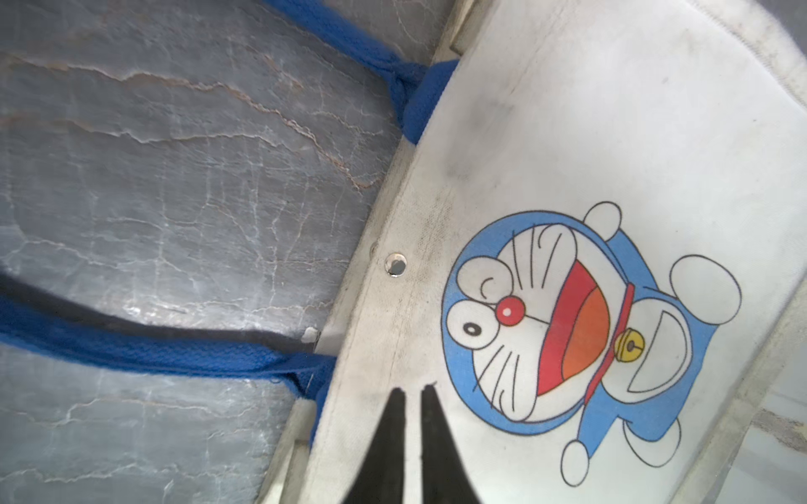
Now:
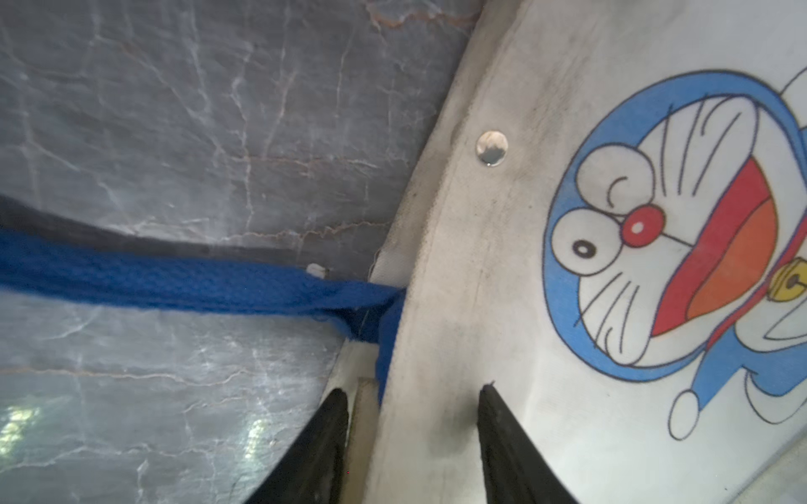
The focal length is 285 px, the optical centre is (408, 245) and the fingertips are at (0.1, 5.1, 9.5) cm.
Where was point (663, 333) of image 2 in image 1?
[546, 392]
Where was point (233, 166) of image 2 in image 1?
[267, 266]
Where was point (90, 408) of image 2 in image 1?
[146, 432]
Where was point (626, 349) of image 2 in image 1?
[518, 407]
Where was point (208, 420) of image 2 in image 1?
[222, 448]
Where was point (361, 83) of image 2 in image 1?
[347, 217]
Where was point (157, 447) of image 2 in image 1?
[182, 469]
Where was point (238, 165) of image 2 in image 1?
[269, 266]
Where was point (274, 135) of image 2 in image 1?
[293, 248]
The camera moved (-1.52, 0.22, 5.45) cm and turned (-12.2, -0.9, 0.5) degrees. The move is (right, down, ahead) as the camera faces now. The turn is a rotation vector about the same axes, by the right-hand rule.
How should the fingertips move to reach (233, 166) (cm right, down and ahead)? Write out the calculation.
Match in image 1: (267, 266)
Lens distortion: small, but non-square pixels can throw off triangulation
Estimated depth ~ 8.2 cm
Right of the camera ~ -5.1 cm
Down from the camera ~ -2.1 cm
From the fingertips = (right, down, depth) - fingertips = (-5.1, -2.1, 8.2) - (0.1, 5.1, 9.5) = (-5.2, -7.2, -1.3) cm
Would closing now pinch that exact spot? no
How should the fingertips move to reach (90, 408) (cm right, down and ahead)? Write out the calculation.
Match in image 1: (146, 432)
Lens distortion: small
With the camera's turn undone = (146, 432) rotated by (12.2, 0.9, -0.5) degrees = (182, 355)
Shift in x = 182 - 90 = 92 px
Pixels from centre = 182 - 408 = -226 px
Depth = (focal length * move right - pixels from centre * move ahead) / shift = (285 * (-1.52) - (-226) * 5.45) / 92 = (-433.2 - (-1231.7)) / 92 = 798.5 / 92 = 8.7 cm
Right of the camera ~ -9.7 cm
Down from the camera ~ 4.7 cm
From the fingertips = (right, down, depth) - fingertips = (-9.7, 4.7, 8.7) - (0.1, 5.1, 9.5) = (-9.8, -0.4, -0.8) cm
Would closing now pinch that exact spot? no
